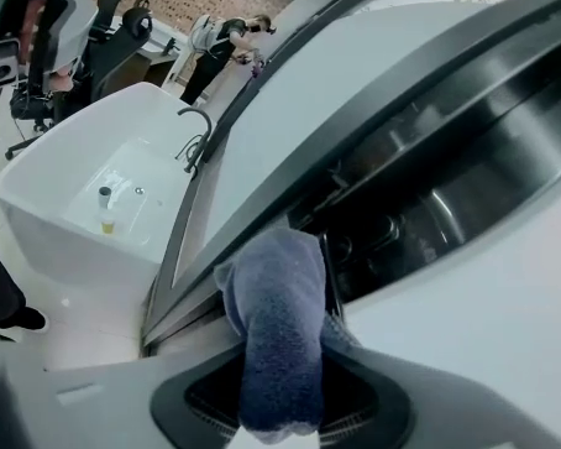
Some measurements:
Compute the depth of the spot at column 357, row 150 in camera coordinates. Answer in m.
Approx. 0.169 m.
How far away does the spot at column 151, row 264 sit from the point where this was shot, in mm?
Approx. 617 mm.
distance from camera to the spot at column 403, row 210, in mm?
Approx. 142 mm.
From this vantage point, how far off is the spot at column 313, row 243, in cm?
Approx. 11.2 cm.
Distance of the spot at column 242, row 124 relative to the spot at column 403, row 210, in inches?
Approx. 53.4 in.
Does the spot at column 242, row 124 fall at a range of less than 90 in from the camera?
Yes.
